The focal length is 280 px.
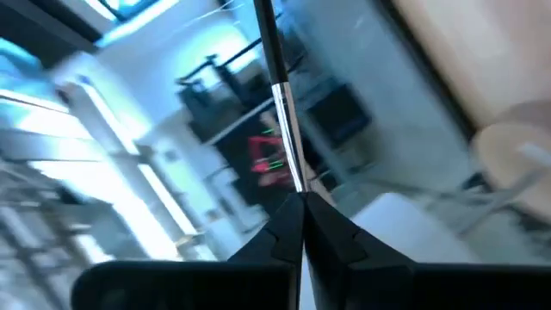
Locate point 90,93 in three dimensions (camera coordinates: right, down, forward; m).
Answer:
(-2.548, -0.878, 3.762)

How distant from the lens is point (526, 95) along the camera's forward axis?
291mm

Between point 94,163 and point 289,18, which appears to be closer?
point 289,18

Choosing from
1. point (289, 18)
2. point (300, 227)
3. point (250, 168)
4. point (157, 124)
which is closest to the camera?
point (300, 227)

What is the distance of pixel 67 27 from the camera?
12.059 ft

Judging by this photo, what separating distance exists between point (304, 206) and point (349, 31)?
2224 mm

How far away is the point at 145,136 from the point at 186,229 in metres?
1.384

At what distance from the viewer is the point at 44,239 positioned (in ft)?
8.804

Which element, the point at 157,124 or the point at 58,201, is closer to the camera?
the point at 58,201

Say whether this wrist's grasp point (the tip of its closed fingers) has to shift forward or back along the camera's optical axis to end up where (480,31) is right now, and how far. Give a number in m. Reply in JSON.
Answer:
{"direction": "forward", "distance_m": 0.185}

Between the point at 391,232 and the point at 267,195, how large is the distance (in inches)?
122.86

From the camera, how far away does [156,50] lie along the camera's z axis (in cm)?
389.8

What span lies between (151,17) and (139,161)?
2.041 m

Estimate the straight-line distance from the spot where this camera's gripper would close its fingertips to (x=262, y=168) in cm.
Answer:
323.8

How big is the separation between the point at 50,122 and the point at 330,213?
4.254 metres

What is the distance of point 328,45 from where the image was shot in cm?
245.1

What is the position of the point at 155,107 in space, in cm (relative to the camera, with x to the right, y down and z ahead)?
(-167.6, -69.3, 379.8)

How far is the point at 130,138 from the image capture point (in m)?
3.783

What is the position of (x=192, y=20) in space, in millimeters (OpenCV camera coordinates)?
(-1237, -1989, 4006)

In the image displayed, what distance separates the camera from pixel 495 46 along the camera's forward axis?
28.9 centimetres

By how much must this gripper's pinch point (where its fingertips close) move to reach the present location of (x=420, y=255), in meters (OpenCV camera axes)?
(0.116, 0.067, 0.136)

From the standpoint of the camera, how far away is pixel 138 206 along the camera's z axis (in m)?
3.745

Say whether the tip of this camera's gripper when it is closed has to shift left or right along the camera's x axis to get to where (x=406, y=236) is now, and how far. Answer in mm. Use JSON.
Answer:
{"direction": "right", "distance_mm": 110}

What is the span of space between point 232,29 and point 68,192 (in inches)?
116.75

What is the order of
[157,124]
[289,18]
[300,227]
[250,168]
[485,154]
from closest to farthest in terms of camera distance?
[300,227] → [485,154] → [289,18] → [250,168] → [157,124]

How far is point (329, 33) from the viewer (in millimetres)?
2299

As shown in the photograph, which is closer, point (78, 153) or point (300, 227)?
point (300, 227)
